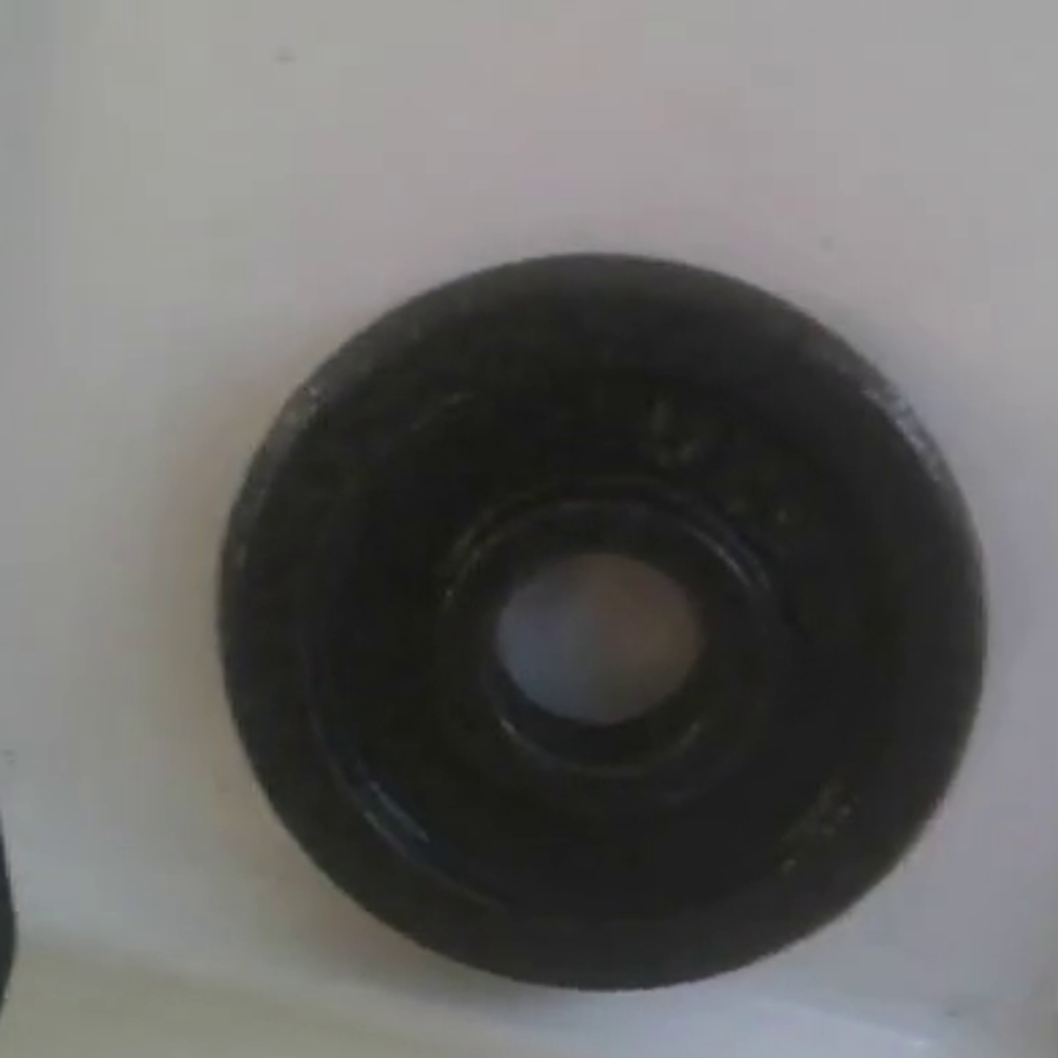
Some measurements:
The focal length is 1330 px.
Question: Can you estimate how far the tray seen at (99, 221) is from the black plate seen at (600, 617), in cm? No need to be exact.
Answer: 8 cm

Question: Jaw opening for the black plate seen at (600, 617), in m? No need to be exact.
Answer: 0.09 m

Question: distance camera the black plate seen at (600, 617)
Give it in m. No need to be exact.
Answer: 0.18 m

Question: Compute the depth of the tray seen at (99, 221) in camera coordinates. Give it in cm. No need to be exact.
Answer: 17 cm

